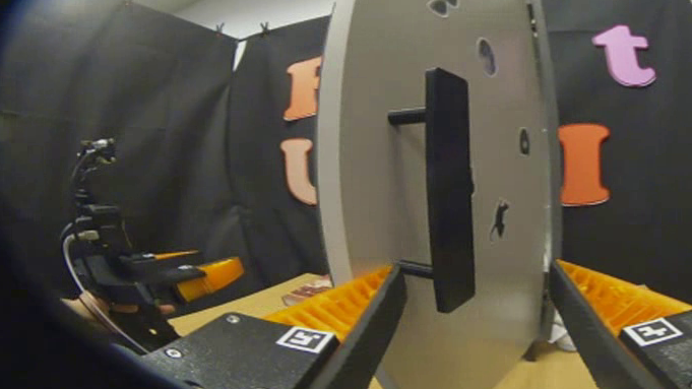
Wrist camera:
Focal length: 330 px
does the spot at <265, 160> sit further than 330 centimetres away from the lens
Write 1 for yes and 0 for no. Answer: 0
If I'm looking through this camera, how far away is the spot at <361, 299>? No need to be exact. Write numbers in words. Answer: thirteen centimetres
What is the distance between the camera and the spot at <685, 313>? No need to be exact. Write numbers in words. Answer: five centimetres
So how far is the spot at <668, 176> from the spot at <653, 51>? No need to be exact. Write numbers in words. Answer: forty-nine centimetres
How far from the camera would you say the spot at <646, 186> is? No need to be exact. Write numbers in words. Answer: sixty-six centimetres
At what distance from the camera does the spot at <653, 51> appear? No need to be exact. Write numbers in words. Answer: fifty-seven centimetres
